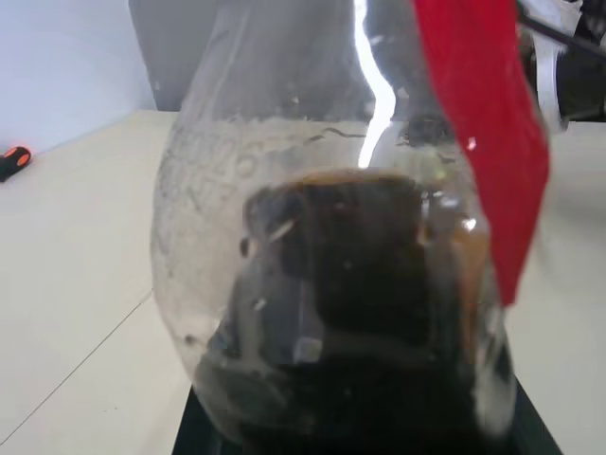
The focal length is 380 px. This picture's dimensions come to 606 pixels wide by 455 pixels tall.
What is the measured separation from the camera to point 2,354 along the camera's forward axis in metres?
0.28

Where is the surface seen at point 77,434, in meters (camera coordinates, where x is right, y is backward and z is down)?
(-0.135, -0.219, 0.122)

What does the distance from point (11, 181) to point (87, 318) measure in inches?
16.49

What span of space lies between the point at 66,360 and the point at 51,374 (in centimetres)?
1.3

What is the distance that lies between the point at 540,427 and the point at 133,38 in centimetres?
107.0

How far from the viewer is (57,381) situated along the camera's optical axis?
252mm

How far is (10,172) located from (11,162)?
2.4 cm

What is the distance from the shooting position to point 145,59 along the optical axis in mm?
922

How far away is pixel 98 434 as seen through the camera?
0.714 feet

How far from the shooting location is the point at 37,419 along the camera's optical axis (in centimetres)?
23.0

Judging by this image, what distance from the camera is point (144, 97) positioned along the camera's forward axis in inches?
37.48

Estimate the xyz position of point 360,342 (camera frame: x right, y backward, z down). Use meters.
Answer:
(0.010, -0.069, 0.021)

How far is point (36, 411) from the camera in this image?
23.4cm

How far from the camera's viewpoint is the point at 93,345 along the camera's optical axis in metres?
0.28

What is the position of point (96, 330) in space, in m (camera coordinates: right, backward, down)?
(-0.162, -0.289, 0.079)

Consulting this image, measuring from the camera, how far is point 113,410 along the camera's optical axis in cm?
22.9

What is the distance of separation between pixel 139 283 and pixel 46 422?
5.00 inches
